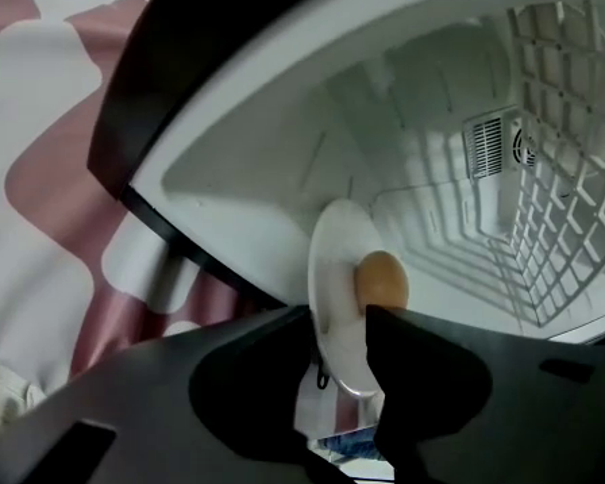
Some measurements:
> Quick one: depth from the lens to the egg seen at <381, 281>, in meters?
0.127 metres
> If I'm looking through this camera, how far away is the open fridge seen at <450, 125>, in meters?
0.177 metres
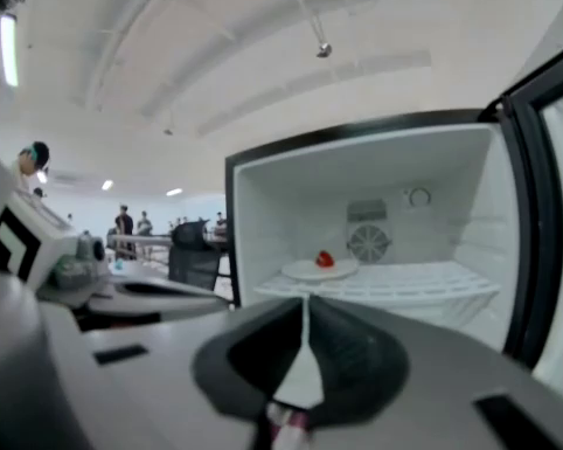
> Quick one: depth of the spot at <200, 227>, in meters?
0.960 metres
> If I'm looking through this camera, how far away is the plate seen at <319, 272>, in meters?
0.309 metres
